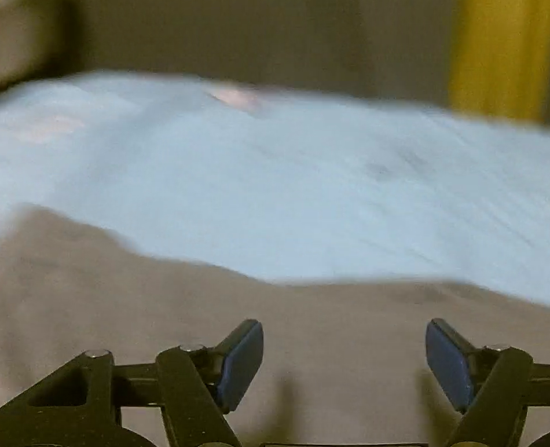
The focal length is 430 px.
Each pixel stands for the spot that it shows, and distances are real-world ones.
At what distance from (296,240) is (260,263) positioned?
0.04m

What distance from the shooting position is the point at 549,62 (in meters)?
0.90

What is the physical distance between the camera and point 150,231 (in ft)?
1.19

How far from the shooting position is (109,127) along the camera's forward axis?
0.47 meters

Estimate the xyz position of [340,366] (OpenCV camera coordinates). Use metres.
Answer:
(0.036, 0.082, 0.234)

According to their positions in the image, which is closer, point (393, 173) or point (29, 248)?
point (29, 248)

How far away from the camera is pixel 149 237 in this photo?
0.36 m

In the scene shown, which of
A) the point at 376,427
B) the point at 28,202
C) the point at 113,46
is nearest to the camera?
the point at 376,427

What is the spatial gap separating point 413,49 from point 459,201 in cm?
82.0

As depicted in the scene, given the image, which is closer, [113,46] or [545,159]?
[545,159]

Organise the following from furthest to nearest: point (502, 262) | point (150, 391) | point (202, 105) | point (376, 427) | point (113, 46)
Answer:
1. point (113, 46)
2. point (202, 105)
3. point (502, 262)
4. point (376, 427)
5. point (150, 391)

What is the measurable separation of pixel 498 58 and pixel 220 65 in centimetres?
81.5

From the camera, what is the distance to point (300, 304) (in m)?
0.27

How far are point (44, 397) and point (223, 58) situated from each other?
4.288ft

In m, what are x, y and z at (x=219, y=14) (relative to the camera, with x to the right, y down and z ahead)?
(-0.184, -0.616, 1.172)

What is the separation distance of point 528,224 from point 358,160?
6.97 inches

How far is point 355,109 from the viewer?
0.50 m

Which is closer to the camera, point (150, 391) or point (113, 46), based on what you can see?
point (150, 391)

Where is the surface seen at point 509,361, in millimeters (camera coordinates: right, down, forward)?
(54, 33, 86)

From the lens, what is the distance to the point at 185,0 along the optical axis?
117.3 cm

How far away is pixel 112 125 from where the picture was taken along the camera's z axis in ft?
1.56

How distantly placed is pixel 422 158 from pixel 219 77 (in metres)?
1.03

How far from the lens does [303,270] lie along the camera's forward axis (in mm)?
319
